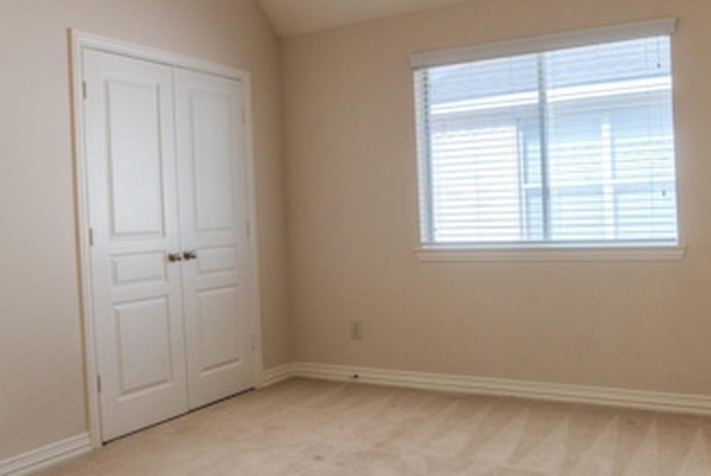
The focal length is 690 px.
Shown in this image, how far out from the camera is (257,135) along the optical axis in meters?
4.72

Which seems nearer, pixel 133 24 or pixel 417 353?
pixel 133 24

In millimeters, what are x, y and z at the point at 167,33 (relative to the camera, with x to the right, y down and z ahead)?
(-1083, -1181, 3986)

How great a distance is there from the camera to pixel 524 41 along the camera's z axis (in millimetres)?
4093

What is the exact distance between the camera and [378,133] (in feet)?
15.1

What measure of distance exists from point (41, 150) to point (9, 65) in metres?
0.40

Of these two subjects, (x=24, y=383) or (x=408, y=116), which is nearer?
(x=24, y=383)

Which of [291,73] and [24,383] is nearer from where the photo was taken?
[24,383]

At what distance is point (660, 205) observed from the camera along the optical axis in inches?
149

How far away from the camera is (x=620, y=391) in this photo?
3.90 metres

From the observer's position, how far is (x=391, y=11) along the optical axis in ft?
14.8

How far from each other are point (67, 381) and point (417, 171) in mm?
2399

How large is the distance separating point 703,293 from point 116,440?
10.5 feet

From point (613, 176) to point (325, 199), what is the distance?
1906 mm

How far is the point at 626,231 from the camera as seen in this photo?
3888 mm

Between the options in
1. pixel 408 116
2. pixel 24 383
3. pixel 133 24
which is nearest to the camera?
pixel 24 383

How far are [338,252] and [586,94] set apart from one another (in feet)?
6.23

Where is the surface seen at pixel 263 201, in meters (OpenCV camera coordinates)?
(-0.63, -0.25, 4.77)

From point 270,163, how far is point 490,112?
156cm

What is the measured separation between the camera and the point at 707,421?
3571 mm

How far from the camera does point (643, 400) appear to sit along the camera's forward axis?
12.6 ft

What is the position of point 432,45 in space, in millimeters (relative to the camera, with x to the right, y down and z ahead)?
(489, -1225, 4413)

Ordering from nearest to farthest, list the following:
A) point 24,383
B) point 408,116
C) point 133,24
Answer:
1. point 24,383
2. point 133,24
3. point 408,116
